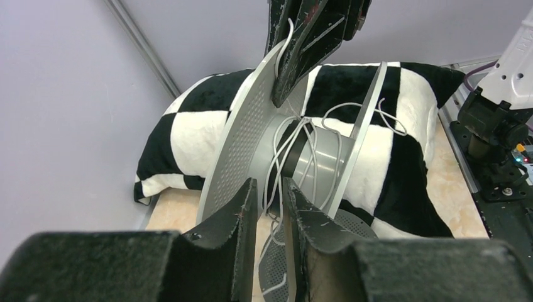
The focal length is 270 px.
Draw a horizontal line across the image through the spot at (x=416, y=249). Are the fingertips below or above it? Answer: above
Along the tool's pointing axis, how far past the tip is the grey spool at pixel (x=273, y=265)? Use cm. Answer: 6.1
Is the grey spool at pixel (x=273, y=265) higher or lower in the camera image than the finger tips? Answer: lower
